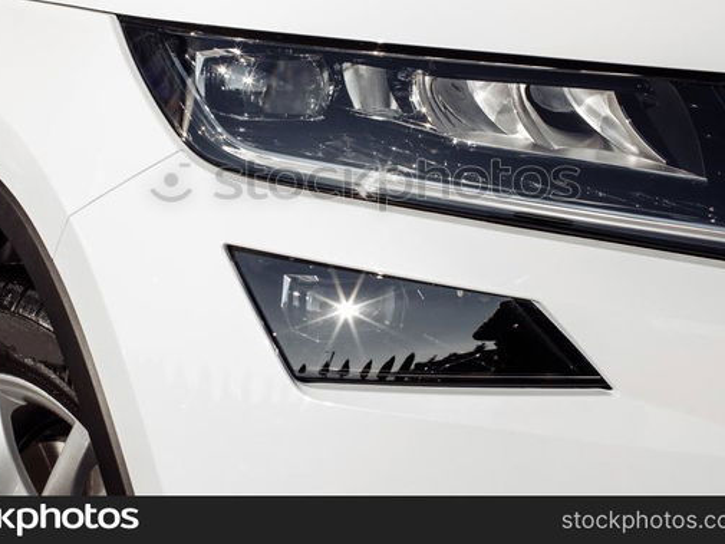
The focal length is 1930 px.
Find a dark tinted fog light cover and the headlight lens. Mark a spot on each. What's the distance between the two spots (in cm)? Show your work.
Dark tinted fog light cover: at (405, 329), depth ≈ 192.5 cm
Headlight lens: at (491, 141), depth ≈ 197.7 cm
Offset across the image ≈ 20.9 cm
Depth offset = 197.7 - 192.5 = 5.2 cm
Distance = sqrt(offset across the image^2 + depth offset^2) = sqrt(20.9^2 + 5.2^2) = 21.5 cm
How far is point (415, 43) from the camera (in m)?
1.985
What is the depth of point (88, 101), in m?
2.095
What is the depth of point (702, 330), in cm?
183.1
